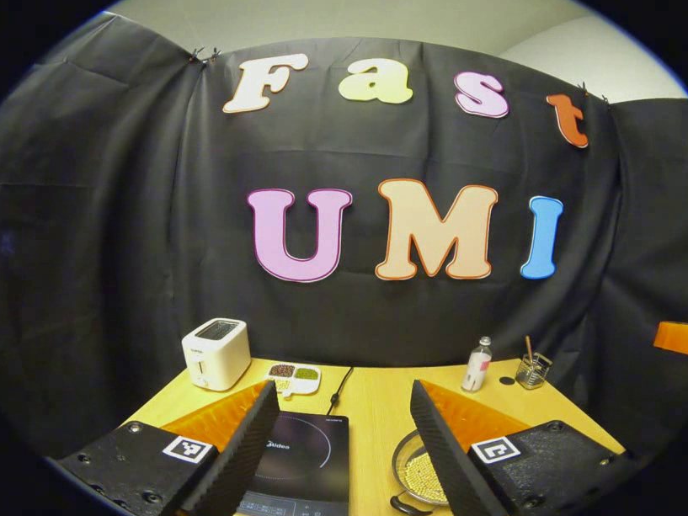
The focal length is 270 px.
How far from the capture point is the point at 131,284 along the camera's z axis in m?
0.653

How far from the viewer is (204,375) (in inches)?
21.38

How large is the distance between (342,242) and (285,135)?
0.414 m

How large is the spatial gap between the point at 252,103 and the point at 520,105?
35.94 inches

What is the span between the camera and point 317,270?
755mm

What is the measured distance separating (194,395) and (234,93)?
1.097 metres

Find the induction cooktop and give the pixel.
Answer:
(301, 469)

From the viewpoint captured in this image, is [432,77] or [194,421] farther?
[432,77]

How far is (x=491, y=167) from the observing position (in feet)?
2.163

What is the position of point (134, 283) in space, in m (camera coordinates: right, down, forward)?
(-0.667, 0.086, 0.664)

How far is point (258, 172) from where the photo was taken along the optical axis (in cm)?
75.0

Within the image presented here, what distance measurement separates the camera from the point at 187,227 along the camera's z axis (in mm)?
776

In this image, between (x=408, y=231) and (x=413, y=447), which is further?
(x=408, y=231)

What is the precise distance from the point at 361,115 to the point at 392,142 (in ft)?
0.453

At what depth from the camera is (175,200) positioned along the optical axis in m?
0.779

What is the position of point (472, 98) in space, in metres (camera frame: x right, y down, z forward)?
(0.406, -0.580, 0.641)

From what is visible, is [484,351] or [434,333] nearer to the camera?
[484,351]

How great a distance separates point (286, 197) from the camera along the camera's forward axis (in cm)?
74.5
